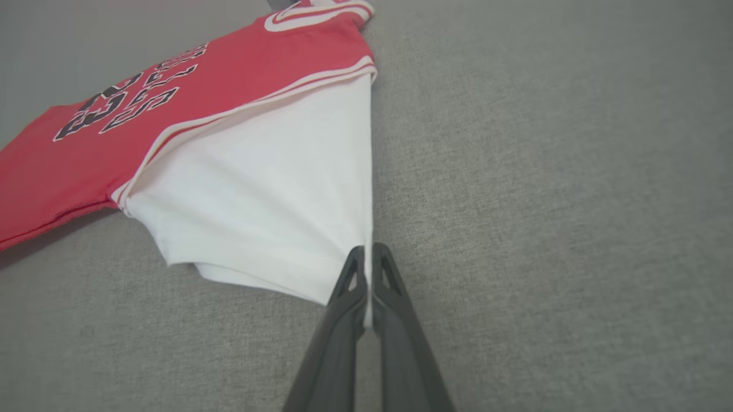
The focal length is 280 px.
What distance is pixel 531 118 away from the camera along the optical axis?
15.4 centimetres

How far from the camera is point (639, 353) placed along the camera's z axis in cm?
10.0

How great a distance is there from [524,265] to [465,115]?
0.089m

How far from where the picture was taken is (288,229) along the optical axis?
0.139 m

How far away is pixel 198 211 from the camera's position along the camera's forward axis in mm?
150

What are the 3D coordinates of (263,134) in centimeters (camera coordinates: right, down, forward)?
(-5.9, -4.1, 16.7)

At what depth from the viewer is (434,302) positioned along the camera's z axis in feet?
0.392

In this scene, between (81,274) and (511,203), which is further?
(81,274)

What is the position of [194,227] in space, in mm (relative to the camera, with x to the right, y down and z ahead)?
(-88, 12, 146)

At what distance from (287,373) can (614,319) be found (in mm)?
131

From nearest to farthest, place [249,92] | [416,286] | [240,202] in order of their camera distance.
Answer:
[416,286] → [240,202] → [249,92]

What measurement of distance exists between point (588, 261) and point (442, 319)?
66 millimetres

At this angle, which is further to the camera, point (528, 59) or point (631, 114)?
point (528, 59)

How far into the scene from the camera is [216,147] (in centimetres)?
16.7

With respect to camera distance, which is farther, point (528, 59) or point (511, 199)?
point (528, 59)

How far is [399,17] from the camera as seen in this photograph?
22.9cm

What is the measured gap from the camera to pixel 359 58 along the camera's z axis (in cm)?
18.2

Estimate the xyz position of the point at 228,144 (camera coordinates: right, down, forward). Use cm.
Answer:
(-8.0, -3.5, 16.7)

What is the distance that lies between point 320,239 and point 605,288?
121 mm

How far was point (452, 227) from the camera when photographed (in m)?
0.133

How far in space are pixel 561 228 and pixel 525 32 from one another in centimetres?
14.7

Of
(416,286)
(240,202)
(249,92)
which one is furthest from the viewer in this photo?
(249,92)

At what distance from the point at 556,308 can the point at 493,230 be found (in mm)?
39
